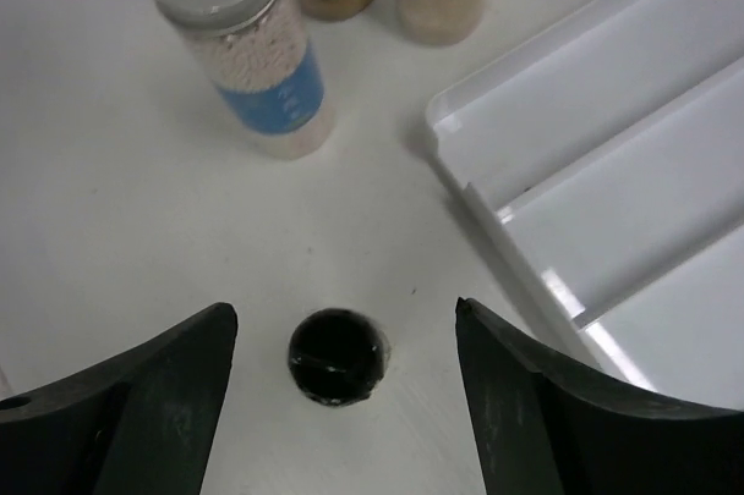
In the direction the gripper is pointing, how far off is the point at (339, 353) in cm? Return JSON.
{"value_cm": 1.4}
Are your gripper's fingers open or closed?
Open
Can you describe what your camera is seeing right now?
Two dark gripper fingers are on either side of a small round object with a black top on a pale surface, with a blue-banded container and a white divided tray nearby.
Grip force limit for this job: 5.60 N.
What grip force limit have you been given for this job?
5.60 N
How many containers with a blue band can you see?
There is one.
